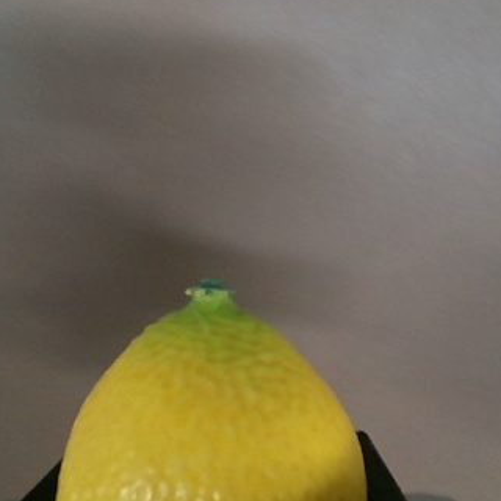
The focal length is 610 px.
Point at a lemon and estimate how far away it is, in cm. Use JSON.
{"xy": [210, 487], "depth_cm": 10.1}
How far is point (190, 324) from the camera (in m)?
0.126
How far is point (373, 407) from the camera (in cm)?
28.0
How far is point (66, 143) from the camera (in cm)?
25.6
